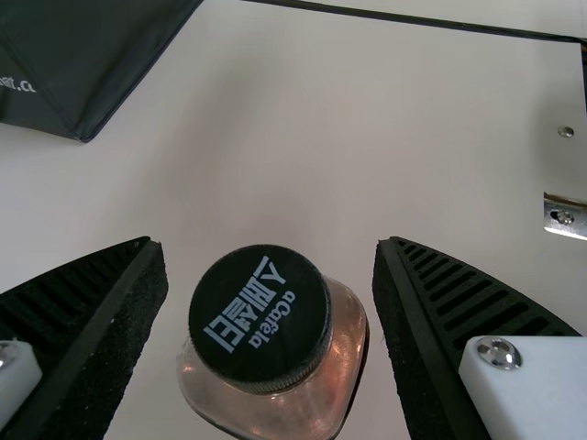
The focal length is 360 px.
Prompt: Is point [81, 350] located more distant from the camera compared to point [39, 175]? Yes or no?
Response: no

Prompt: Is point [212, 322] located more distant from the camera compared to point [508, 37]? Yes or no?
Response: no

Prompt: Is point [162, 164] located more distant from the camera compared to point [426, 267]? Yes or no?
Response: yes

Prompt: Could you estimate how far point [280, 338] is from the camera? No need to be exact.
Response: approximately 9 centimetres

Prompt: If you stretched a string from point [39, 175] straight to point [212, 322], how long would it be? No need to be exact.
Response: approximately 34 centimetres

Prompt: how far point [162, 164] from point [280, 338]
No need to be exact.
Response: approximately 29 centimetres

